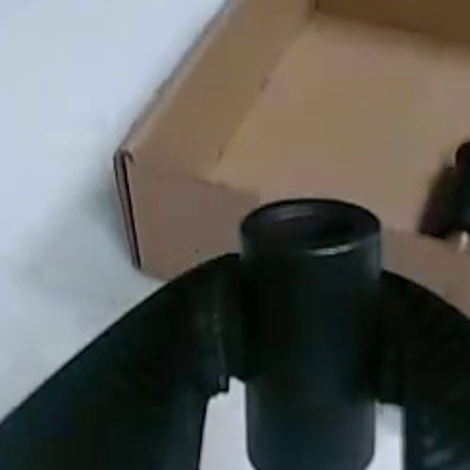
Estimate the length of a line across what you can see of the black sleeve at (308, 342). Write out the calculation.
True size ≈ 2.0 cm
Endpoints: (242, 342), (376, 344)
Size in the image = √((376 − 242)² + (344 − 342)²) = 134 px
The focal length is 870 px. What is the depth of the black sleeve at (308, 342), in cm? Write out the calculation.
Distance from the camera = focal length × true size ÷ size in the image = 870 × 2.0 ÷ 134 = 13.0 cm
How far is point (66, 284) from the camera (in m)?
0.266
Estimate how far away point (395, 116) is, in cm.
32.7
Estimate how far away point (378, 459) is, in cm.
22.9
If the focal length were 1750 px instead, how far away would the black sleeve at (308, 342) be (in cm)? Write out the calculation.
Distance from the camera = focal length × true size ÷ size in the image = 1750 × 2.0 ÷ 134 = 26.1 cm
